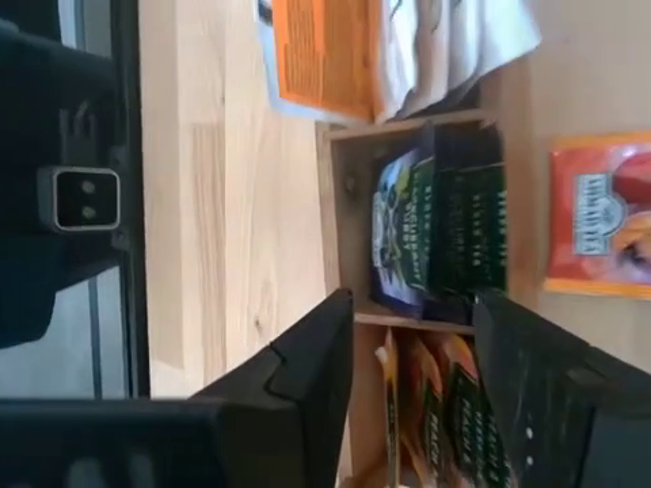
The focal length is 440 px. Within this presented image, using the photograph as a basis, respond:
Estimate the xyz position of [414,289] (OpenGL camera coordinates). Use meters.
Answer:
(0.034, -0.017, -0.164)

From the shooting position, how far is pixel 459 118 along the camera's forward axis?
0.15m

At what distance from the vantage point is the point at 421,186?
0.517ft

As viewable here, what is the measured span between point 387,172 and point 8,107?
0.923 ft

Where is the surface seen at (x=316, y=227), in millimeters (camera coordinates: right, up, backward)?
(-4, 10, -252)

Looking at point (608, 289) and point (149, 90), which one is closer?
point (608, 289)

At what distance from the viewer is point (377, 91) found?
17.0cm

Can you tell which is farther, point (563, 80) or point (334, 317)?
point (563, 80)

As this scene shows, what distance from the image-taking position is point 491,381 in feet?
0.29

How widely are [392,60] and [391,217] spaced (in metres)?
0.06

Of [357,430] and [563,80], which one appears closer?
[563,80]

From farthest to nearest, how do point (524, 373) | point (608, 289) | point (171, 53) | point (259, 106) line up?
1. point (171, 53)
2. point (259, 106)
3. point (608, 289)
4. point (524, 373)

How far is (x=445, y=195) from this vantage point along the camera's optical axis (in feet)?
0.50

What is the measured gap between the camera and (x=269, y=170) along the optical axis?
27.0 centimetres

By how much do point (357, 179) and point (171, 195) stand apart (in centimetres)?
18.8

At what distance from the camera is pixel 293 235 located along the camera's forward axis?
10.37 inches

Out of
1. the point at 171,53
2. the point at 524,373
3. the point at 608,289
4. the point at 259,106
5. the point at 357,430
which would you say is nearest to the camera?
the point at 524,373

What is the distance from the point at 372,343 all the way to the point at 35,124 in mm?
285

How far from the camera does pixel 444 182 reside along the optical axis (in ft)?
0.50

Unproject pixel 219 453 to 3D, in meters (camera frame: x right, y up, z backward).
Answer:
(-0.010, -0.020, -0.043)

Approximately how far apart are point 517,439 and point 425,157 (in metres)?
0.10

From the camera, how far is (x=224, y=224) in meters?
0.30

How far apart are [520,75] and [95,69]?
307 mm
